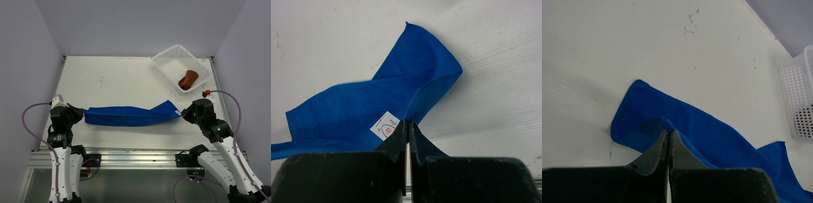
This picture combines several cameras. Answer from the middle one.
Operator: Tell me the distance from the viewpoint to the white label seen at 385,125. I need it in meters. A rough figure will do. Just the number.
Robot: 0.37
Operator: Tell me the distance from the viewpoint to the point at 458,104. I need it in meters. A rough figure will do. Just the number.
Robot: 0.30
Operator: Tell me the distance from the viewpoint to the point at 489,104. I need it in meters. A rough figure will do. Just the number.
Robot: 0.27
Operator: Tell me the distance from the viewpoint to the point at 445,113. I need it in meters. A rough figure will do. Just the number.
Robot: 0.31
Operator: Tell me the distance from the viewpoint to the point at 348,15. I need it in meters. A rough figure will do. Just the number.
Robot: 0.39
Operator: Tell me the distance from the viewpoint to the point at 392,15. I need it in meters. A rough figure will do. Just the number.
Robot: 0.34
